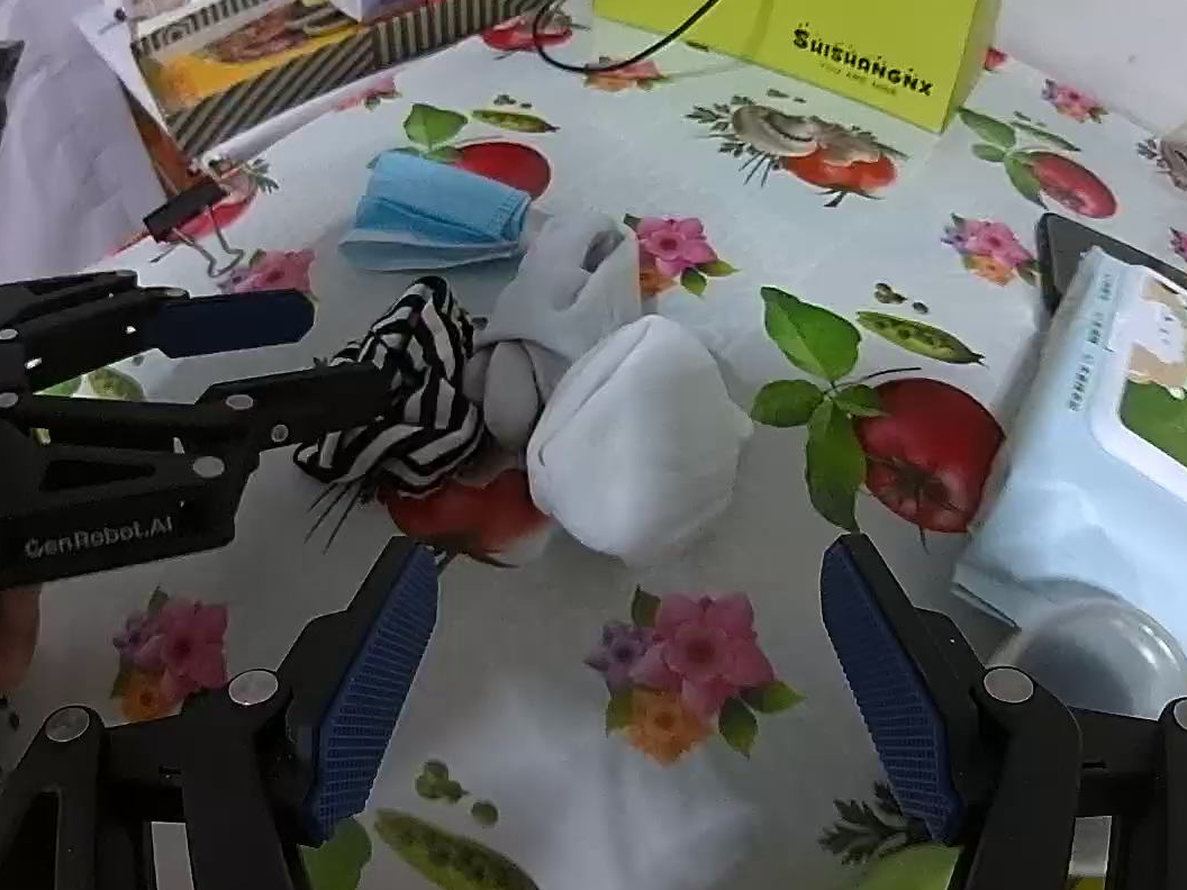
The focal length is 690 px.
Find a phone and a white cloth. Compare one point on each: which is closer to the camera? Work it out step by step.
Phone: at (1066, 238), depth ≈ 29.9 cm
White cloth: at (635, 446), depth ≈ 18.3 cm
Depths: 18.3 < 29.9
Closer: white cloth
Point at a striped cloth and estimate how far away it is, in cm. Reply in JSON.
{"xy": [423, 335], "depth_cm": 22.2}
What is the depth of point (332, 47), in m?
0.389
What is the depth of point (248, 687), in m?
0.073
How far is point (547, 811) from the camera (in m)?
0.160
